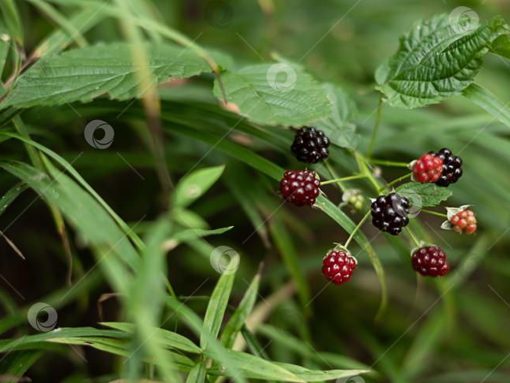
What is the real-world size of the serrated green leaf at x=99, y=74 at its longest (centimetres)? 7.1
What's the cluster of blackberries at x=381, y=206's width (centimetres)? 6.5
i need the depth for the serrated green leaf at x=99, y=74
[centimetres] 18.2
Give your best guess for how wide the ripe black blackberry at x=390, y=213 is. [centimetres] 1.3
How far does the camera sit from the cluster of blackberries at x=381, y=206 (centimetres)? 17.4
